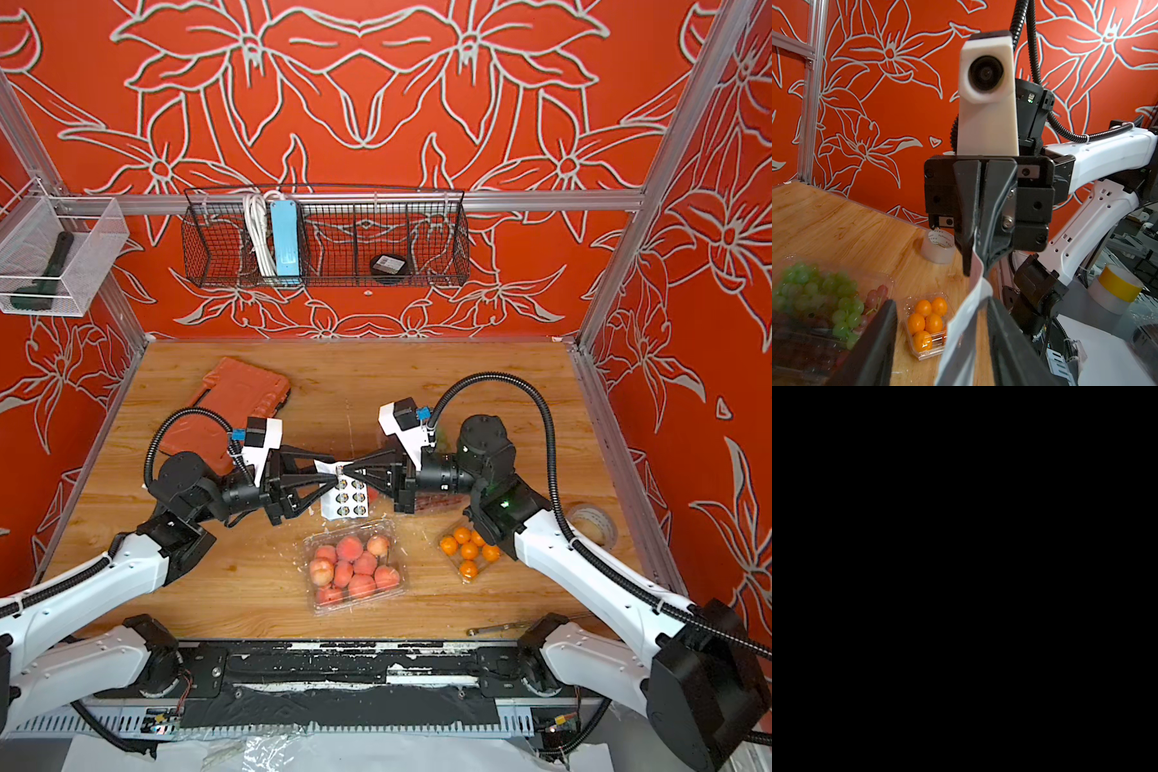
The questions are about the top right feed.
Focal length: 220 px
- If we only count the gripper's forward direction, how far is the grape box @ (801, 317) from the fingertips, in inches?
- 4.8 in.
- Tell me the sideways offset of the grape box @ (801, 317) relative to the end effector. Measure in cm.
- Left: 18.4 cm.
